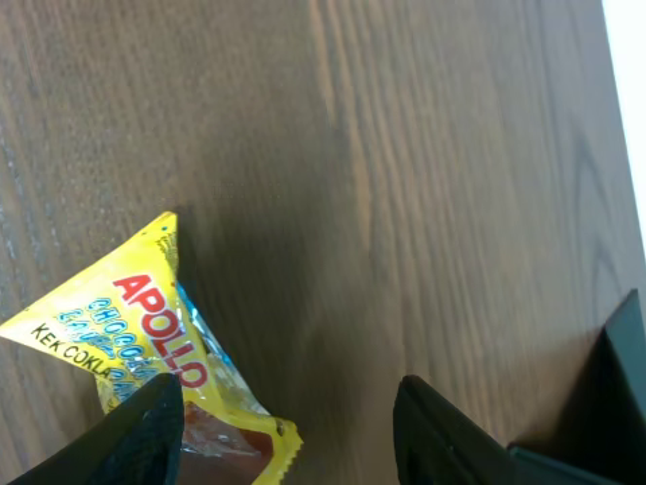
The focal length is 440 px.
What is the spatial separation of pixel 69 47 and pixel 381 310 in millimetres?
166

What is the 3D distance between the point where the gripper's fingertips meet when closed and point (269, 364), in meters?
0.082

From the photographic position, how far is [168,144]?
150 millimetres

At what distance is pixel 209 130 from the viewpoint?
0.160m

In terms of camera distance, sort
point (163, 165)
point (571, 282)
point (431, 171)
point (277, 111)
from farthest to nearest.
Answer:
point (571, 282) → point (431, 171) → point (277, 111) → point (163, 165)

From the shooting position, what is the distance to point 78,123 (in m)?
0.131

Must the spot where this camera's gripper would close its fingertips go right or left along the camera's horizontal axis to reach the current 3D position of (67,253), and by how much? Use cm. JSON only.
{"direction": "left", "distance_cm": 7.0}

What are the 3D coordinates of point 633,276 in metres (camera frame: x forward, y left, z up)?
(0.422, -0.282, -0.031)

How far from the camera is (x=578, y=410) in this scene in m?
0.347

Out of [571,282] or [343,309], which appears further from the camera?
[571,282]

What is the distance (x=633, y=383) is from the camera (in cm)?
41.1

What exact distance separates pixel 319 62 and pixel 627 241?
1.185 ft

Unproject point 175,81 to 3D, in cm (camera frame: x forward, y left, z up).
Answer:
(15.2, 5.3, 5.7)

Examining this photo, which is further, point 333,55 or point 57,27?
point 333,55

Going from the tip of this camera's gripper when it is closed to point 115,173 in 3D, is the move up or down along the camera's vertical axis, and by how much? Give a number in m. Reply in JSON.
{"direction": "up", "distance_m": 0.057}

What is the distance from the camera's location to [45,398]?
0.407ft

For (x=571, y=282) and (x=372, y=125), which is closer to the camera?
(x=372, y=125)

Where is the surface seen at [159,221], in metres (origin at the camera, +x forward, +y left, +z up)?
(0.144, 0.055, 0.007)

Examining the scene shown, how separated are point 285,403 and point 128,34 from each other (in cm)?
15.0

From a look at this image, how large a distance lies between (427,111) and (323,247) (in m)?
0.103

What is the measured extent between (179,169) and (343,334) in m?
0.102

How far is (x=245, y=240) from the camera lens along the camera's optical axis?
0.168 m

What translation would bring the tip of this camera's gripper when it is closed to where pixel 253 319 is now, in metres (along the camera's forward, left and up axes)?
(0.075, 0.018, 0.004)

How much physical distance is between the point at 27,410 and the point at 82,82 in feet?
0.334

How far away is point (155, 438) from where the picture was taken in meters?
0.076

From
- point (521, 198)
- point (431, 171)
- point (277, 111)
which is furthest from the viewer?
point (521, 198)

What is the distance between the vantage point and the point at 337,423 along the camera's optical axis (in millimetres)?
196
